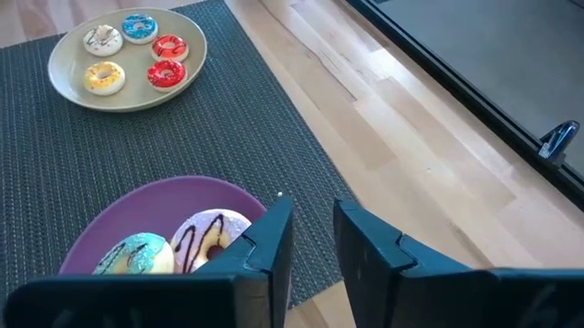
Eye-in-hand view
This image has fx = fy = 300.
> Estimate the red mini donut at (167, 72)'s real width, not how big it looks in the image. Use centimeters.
4.8 cm.
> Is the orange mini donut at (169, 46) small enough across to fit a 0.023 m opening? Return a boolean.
False
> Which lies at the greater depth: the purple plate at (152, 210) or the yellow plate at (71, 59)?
The yellow plate.
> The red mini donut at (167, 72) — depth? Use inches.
15.2 in.
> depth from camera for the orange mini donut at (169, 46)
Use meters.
0.408 m.
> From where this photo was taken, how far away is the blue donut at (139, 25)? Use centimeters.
42.7 cm.
